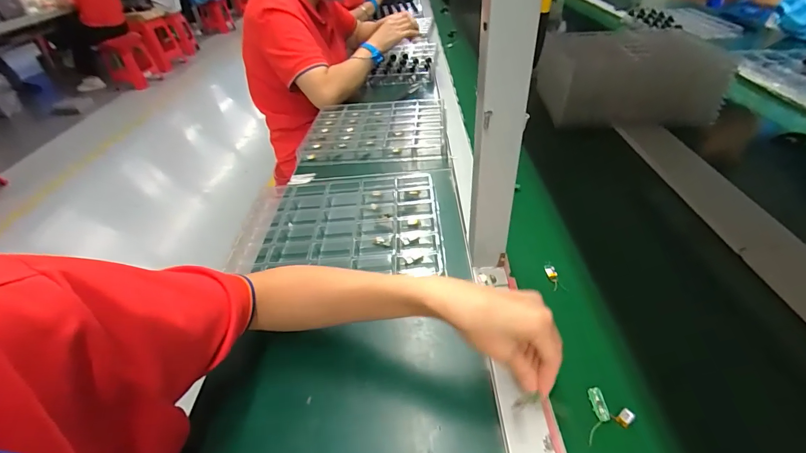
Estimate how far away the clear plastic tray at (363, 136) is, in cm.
81.1
